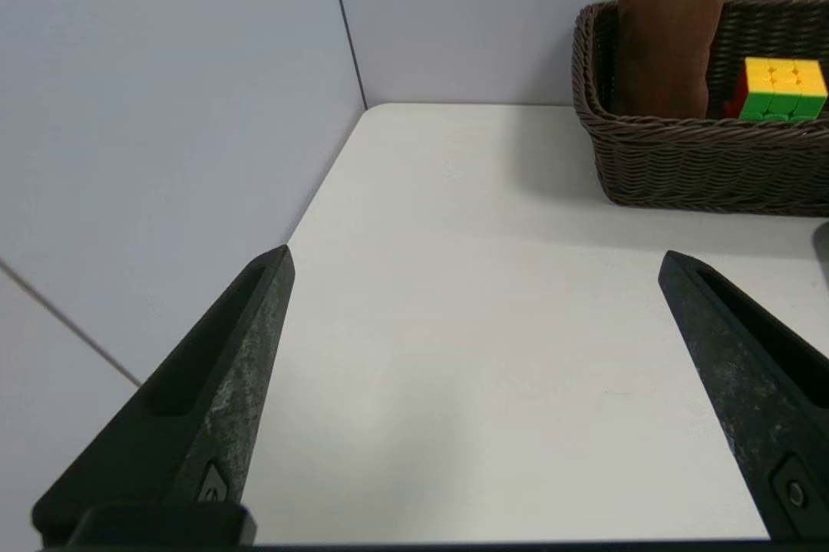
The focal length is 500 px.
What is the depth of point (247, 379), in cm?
9.0
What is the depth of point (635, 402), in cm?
30.2
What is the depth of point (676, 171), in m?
0.364
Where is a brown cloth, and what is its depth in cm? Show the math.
Pixel: (668, 27)
Opposite edges: (617, 53), (707, 60)
Size in the image = sqrt((707 - 617)**2 + (60 - 53)**2) = 90 px
Physical size ~ 7.0 cm
Distance = focal length * physical size / size in the image = 500 * 7.0 / 90 = 38.9 cm
